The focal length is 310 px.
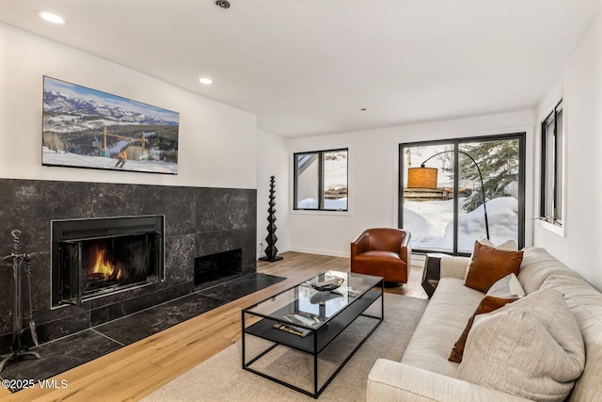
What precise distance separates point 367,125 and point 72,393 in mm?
5156

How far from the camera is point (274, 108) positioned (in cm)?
454

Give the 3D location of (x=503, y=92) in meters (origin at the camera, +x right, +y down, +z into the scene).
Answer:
(2.52, -1.35, 3.82)

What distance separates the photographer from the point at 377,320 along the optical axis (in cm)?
297

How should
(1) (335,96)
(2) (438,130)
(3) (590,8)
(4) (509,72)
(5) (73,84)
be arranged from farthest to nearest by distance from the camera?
(2) (438,130) → (1) (335,96) → (4) (509,72) → (5) (73,84) → (3) (590,8)

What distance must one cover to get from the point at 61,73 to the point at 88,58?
0.30 m

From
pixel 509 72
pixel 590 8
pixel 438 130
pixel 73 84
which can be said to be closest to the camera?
pixel 590 8

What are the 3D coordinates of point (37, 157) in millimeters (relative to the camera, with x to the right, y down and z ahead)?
(-2146, -352, 2494)

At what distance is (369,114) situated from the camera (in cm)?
480

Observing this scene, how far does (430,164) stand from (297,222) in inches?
115

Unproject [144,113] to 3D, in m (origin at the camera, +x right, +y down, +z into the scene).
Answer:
(-1.66, -0.93, 3.24)

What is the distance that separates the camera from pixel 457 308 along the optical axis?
2.20 meters

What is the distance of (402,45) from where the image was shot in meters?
2.64

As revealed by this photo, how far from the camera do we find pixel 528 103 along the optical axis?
423cm

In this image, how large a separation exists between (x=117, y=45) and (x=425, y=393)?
10.8 feet

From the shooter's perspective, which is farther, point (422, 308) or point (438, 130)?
point (438, 130)

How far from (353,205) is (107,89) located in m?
4.40

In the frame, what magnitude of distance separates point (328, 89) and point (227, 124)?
155 centimetres

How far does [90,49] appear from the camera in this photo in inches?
109

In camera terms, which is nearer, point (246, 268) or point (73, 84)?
point (73, 84)

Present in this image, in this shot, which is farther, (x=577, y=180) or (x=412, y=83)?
(x=412, y=83)

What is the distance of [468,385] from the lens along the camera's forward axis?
1.05 metres

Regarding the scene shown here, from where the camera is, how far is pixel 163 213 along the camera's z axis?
3.48m
